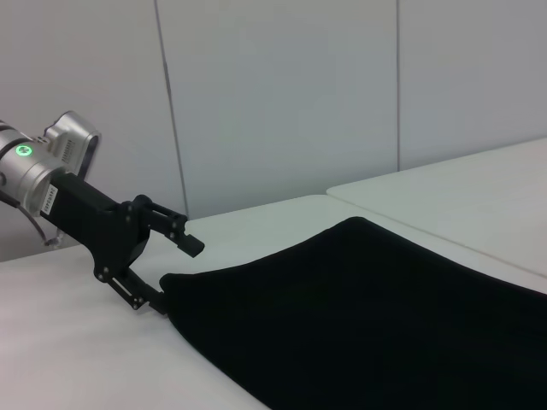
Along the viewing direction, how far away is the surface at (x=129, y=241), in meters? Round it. 0.47m
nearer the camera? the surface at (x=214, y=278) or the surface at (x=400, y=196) The surface at (x=214, y=278)
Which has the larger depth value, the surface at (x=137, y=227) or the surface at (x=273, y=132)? The surface at (x=273, y=132)
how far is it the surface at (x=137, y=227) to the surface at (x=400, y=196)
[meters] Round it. 0.48m
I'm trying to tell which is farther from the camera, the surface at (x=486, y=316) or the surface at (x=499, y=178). The surface at (x=499, y=178)
